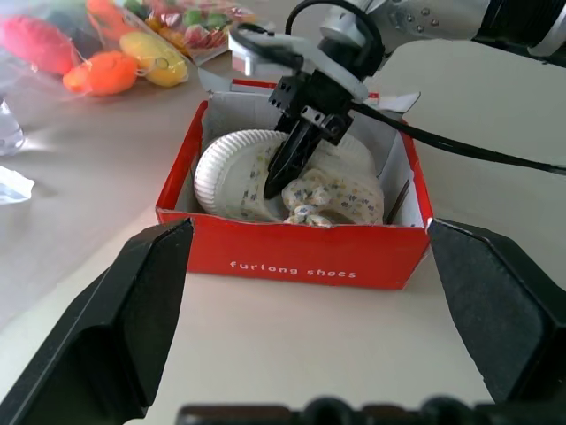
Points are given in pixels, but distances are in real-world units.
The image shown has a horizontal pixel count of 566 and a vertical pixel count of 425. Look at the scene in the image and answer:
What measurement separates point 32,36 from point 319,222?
0.366 meters

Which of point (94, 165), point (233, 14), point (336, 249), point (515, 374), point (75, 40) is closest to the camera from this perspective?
point (515, 374)

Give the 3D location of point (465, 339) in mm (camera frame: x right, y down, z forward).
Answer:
(43, 29, 81)

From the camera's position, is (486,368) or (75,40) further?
(75,40)

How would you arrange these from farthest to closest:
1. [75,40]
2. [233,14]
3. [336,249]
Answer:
1. [233,14]
2. [75,40]
3. [336,249]

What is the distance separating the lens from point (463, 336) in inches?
3.20

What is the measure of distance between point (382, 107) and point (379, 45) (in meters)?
0.077

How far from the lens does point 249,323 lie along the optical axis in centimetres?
25.8

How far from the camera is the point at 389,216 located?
316 millimetres

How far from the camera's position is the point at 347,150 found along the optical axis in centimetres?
29.8

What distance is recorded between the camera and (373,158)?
34.0 cm

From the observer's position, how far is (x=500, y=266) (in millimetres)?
69

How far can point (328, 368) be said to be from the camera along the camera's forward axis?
0.241 m

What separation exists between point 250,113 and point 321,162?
86mm

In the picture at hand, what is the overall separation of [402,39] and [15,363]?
0.348m

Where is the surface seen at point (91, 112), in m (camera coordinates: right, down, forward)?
(-0.209, -0.112, 0.379)

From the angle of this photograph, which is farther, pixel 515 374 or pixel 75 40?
pixel 75 40

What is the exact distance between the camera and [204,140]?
0.997 ft

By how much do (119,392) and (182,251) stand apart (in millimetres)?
37

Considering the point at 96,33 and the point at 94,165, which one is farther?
the point at 96,33

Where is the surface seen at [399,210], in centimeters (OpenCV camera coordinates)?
(10.1, -0.3, 29.9)

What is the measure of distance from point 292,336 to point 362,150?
16.8cm

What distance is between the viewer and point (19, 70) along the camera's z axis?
0.368 meters
